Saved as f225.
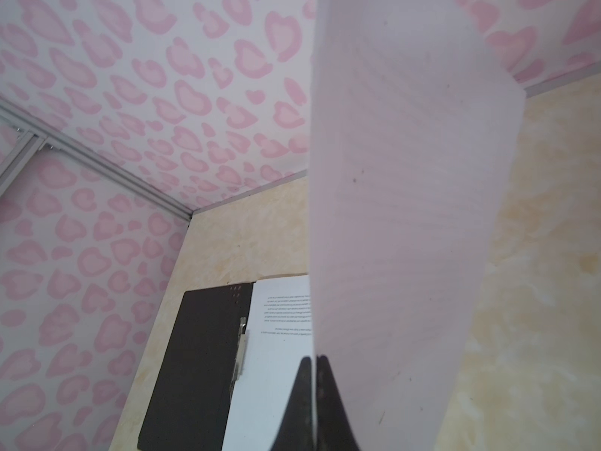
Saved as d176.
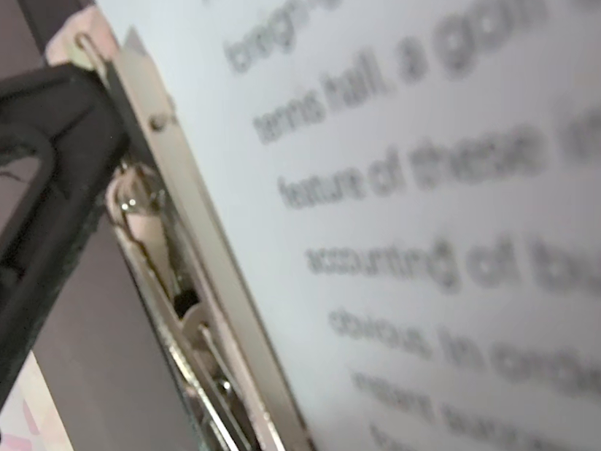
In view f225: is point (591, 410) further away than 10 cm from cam Yes
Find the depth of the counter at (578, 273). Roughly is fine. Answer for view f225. Maybe 25 cm.
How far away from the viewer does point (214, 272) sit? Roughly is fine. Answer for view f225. Point (214, 272) sits about 64 cm away.
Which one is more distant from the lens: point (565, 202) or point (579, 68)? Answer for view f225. Point (579, 68), it's more distant.
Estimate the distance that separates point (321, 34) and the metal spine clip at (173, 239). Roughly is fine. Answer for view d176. They're about 6 cm apart.
